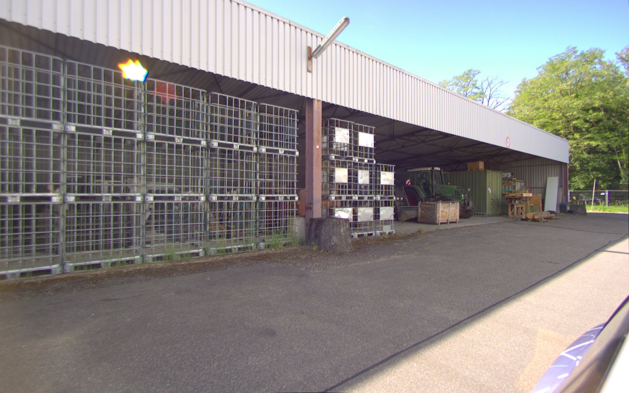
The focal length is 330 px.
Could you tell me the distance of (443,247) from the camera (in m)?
8.74

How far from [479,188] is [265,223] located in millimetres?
16589

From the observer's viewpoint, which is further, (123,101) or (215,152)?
(215,152)

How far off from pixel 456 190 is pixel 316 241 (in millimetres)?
12784

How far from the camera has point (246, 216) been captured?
26.9 feet

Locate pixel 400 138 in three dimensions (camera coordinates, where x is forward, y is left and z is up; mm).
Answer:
(22203, -6179, 3559)

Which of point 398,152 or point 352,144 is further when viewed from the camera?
point 398,152

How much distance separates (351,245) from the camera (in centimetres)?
816

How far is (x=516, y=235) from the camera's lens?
11014 mm

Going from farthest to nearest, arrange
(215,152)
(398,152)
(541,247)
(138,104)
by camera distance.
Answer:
(398,152) > (541,247) > (215,152) > (138,104)

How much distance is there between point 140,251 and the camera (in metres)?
6.47

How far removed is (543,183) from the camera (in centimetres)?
2727

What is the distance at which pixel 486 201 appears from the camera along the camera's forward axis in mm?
20541

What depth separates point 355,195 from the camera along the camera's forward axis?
9.87 m

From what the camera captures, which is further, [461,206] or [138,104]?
[461,206]

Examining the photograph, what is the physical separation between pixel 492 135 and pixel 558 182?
15049 millimetres

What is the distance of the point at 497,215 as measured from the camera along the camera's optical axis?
66.6ft

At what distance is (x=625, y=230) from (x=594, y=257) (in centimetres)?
825

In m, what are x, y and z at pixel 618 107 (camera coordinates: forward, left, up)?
(40.34, -38.20, 10.22)

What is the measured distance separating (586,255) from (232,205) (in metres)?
8.83

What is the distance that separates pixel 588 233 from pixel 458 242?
6.57 metres

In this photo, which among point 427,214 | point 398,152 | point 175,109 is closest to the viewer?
point 175,109

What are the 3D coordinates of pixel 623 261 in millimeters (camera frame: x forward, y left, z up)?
(7153, -6886, -1455)
